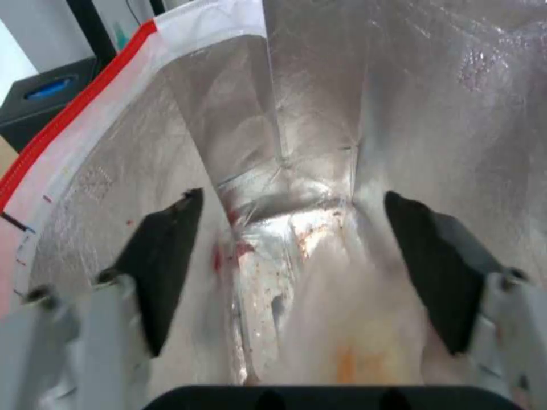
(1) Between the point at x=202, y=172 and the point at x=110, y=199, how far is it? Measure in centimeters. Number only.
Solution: 13.0
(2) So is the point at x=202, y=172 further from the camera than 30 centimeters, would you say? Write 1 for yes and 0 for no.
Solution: 1
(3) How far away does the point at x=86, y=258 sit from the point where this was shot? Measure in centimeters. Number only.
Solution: 21.7
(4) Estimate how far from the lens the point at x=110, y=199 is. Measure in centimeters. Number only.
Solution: 23.6
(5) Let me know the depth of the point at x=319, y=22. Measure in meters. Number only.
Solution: 0.279
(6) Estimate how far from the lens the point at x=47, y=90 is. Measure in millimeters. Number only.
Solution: 616
